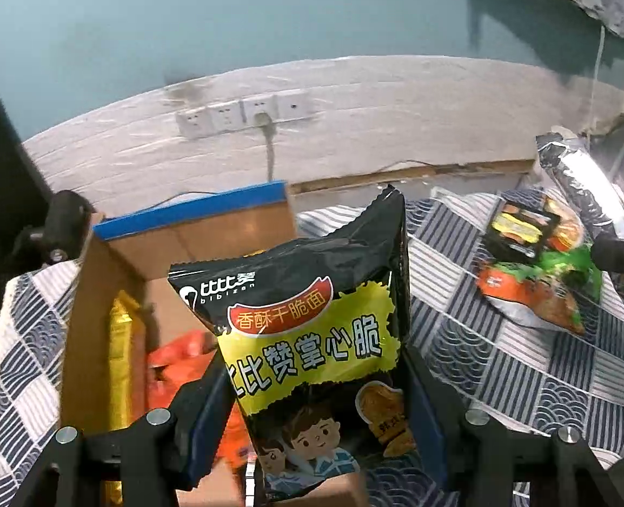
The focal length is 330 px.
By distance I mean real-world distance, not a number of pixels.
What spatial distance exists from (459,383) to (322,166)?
0.768 meters

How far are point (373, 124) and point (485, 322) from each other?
2.212ft

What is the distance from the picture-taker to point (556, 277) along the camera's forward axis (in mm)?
315

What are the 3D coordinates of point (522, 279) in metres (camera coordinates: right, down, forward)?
(0.224, 0.025, 0.302)

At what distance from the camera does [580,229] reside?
0.343 meters

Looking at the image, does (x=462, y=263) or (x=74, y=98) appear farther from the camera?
(x=74, y=98)

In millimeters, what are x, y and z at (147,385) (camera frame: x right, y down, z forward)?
(-167, 132, 286)

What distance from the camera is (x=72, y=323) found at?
0.782 feet

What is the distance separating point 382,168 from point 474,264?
0.659 metres

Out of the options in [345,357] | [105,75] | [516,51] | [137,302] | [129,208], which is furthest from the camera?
[129,208]

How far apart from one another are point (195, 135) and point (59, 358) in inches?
25.22

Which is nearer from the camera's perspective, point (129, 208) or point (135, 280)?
point (135, 280)

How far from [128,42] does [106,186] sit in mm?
444

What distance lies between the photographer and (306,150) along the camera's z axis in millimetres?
889

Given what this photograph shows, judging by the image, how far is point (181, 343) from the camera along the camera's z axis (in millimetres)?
312

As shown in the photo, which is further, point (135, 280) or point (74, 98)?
point (74, 98)

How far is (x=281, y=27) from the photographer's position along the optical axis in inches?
23.95

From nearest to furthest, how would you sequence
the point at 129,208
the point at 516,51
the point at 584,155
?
the point at 584,155 < the point at 516,51 < the point at 129,208

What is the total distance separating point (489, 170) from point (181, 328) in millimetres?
1079

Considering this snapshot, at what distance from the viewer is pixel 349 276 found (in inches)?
3.72

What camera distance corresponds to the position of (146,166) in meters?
0.825

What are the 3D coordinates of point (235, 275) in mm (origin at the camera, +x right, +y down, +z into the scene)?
(-24, 7, 100)

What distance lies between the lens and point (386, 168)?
3.210 ft
